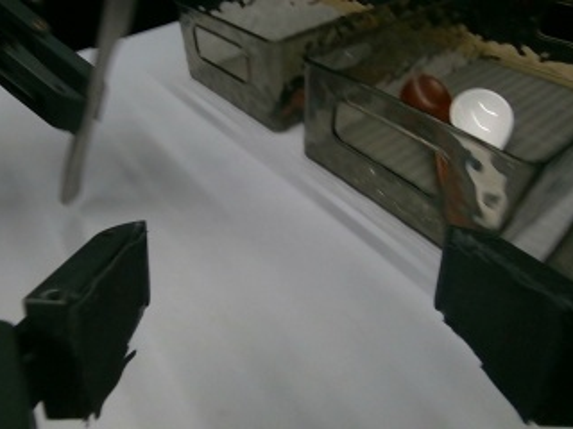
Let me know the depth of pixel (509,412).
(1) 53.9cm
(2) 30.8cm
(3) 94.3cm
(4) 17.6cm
4
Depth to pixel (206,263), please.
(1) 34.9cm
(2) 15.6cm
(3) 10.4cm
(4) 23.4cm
4
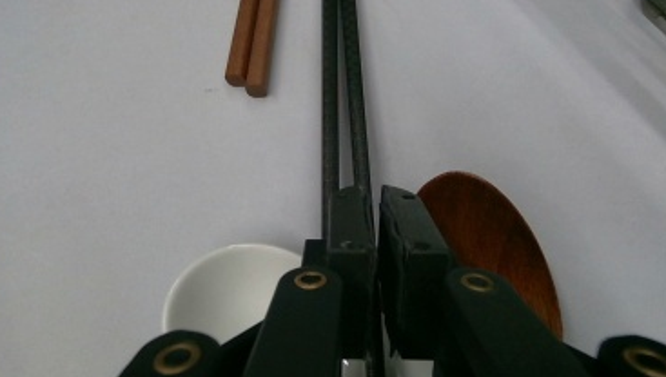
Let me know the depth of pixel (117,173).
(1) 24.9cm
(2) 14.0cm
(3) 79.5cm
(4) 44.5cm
2
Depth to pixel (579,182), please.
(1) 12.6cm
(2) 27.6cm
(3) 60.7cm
1
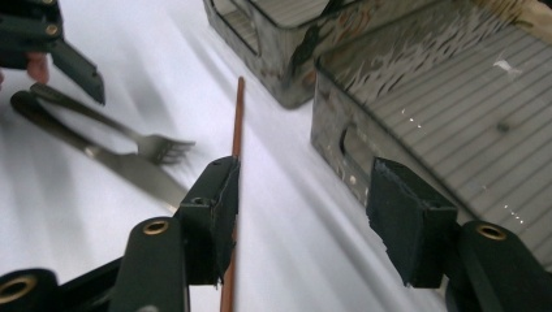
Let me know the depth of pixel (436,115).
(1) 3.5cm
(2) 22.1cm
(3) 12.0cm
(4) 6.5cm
2
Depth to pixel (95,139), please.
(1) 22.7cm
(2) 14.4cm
1
